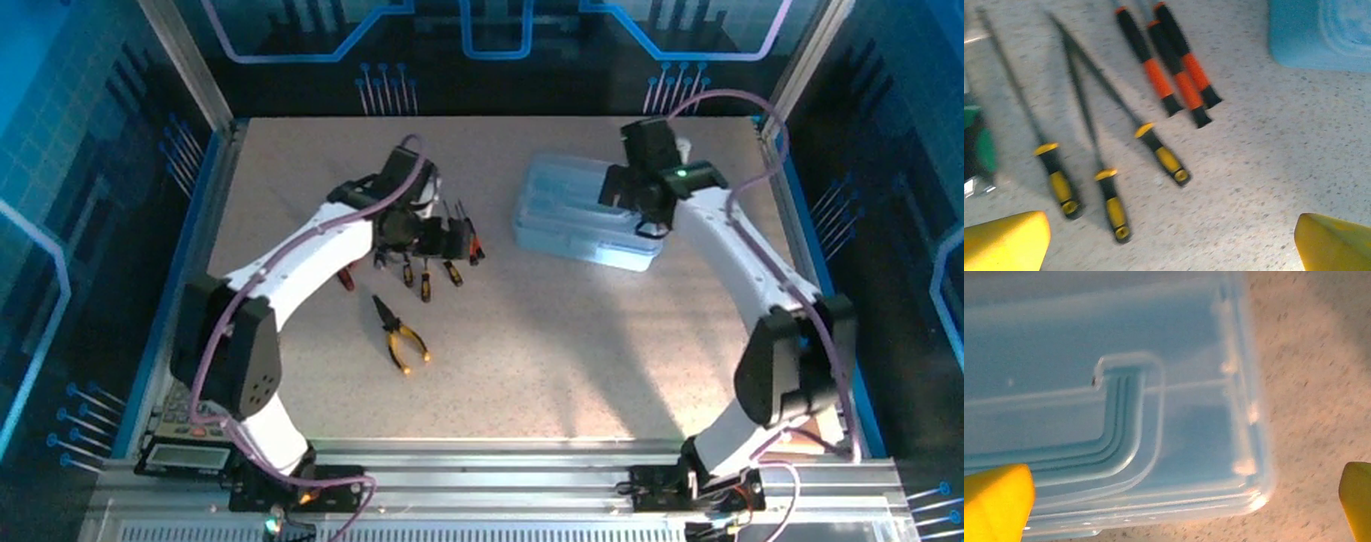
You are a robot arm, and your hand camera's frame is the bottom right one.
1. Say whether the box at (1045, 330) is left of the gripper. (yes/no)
Yes
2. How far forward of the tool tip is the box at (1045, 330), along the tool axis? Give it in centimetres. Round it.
21 cm
